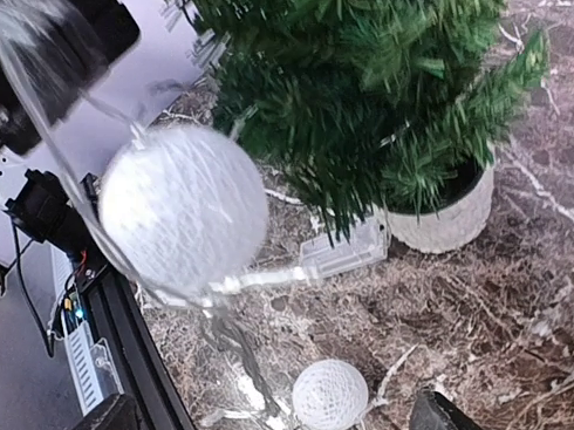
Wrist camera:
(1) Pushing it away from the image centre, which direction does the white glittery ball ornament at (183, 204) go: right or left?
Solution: Left.
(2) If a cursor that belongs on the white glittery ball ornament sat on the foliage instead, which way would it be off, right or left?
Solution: Right.
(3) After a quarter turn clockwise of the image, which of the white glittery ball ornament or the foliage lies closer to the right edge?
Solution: The foliage.
